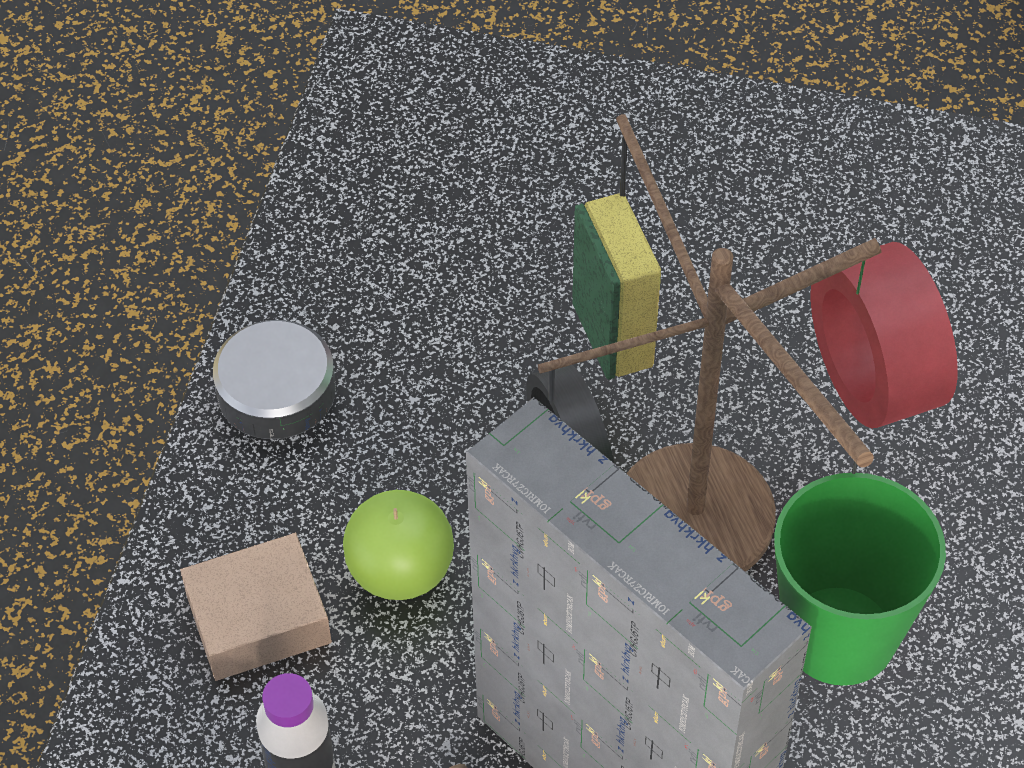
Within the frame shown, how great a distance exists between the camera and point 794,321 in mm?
1660

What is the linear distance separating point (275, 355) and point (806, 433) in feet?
1.243

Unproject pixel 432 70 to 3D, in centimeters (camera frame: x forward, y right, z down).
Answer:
(180.7, -6.3, -24.9)

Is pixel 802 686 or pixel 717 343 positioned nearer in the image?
pixel 717 343

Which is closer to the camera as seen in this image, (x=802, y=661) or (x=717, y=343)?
(x=802, y=661)

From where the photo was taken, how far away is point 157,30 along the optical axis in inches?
116.21

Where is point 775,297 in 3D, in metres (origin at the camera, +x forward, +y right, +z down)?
(1.373, 0.159, -0.052)

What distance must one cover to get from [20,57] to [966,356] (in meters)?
1.655

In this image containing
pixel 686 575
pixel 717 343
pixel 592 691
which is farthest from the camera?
pixel 717 343

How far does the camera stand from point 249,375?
1.593m

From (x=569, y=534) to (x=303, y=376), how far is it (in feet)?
1.462

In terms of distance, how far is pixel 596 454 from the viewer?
48.06 inches

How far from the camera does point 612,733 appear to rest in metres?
1.312

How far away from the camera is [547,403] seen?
4.749ft

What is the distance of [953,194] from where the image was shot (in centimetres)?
172.9

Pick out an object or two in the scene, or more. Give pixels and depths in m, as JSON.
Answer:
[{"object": "bottle", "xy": [293, 725], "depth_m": 1.375}, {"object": "cup", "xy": [856, 569], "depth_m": 1.267}]

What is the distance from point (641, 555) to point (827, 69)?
1.818 meters

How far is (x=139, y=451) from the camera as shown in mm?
2572
